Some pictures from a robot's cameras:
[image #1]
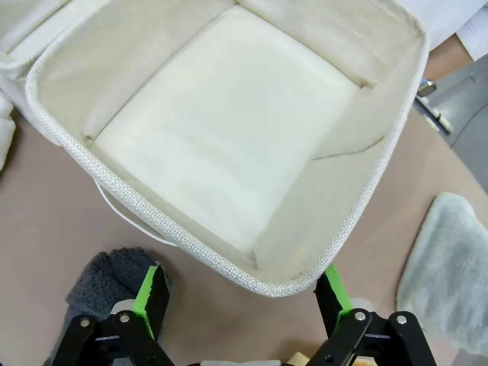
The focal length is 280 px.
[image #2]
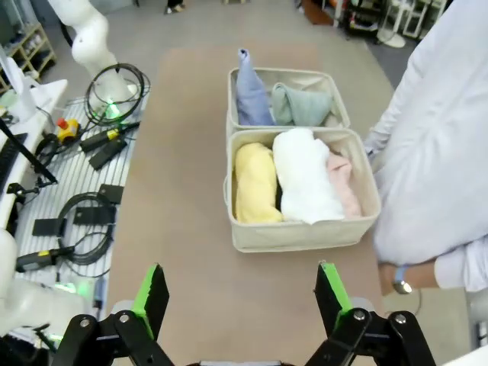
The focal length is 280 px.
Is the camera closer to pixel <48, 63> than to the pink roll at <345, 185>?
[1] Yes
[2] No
[2]
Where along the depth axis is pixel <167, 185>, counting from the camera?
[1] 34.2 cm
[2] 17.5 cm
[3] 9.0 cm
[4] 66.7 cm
[4]
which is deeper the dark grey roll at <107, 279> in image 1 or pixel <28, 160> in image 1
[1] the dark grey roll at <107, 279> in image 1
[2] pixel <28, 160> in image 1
[2]
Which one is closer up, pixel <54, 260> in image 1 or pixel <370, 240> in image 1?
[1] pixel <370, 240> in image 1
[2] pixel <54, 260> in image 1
[2]
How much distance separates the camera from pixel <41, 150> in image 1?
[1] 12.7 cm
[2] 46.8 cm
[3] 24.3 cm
[3]
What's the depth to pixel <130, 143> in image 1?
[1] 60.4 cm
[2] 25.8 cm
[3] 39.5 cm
[2]
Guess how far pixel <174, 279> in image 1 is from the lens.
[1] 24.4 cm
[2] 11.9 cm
[1]
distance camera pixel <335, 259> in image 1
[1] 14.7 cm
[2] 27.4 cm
[2]
